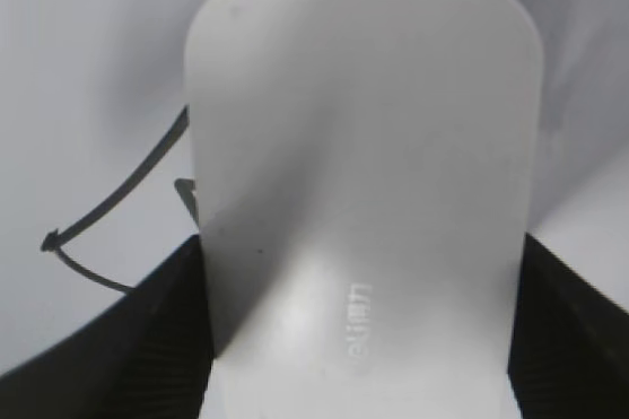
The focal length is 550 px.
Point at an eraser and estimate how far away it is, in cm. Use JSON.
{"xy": [363, 186], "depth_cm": 10.0}
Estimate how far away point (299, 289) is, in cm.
10.5
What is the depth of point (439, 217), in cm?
10.1
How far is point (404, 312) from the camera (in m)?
0.106
